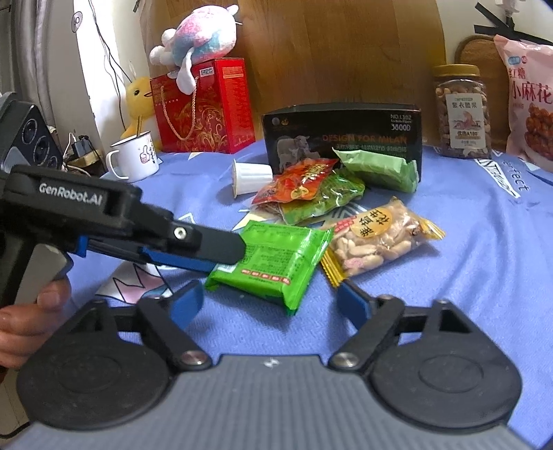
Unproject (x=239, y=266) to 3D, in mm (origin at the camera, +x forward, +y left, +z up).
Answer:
(172, 21, -29)

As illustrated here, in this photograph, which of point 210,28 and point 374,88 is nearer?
point 210,28

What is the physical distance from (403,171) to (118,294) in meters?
0.274

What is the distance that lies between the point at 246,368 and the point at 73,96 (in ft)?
3.090

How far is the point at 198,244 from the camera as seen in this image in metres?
0.125

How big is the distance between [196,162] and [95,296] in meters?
0.325

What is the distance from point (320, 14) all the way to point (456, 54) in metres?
0.270

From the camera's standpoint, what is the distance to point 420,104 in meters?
0.390

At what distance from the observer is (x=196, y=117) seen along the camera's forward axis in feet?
1.583

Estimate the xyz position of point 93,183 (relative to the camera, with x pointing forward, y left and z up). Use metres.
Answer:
(0.088, 0.073, 0.017)

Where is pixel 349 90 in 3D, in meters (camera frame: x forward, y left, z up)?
(0.443, -0.156, 0.262)

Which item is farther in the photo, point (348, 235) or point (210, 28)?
point (210, 28)

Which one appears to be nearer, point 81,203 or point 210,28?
point 81,203

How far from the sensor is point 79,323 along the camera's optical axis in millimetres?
63

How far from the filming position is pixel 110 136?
2.181 ft

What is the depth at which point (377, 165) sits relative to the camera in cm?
22.8

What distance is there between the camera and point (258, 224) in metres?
0.197

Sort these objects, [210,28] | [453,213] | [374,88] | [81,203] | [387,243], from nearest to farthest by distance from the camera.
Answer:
[81,203] → [387,243] → [453,213] → [210,28] → [374,88]

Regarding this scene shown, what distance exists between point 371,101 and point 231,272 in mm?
441

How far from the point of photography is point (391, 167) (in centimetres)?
21.8

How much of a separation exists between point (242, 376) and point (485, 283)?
0.534ft

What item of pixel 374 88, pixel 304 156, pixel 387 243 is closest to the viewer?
pixel 387 243

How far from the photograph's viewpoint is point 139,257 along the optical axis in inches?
6.78
